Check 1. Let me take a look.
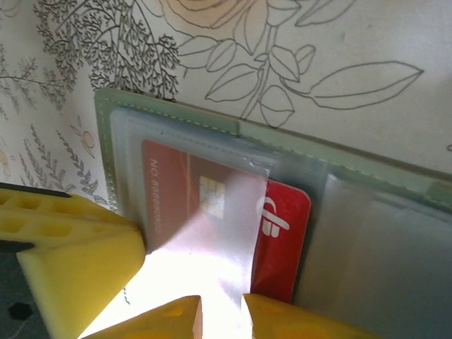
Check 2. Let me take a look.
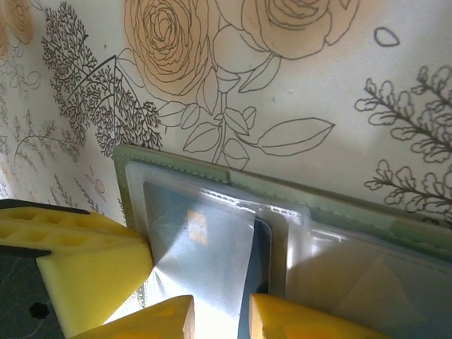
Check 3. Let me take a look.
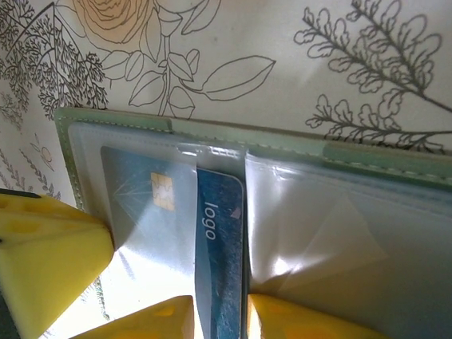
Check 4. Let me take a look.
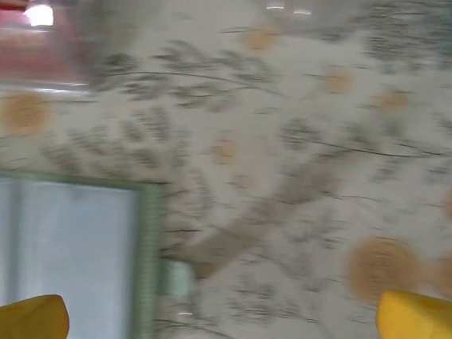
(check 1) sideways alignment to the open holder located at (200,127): Left by 0.006 metres
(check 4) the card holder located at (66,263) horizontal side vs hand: Left
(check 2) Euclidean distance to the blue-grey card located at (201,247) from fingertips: 0.021 metres
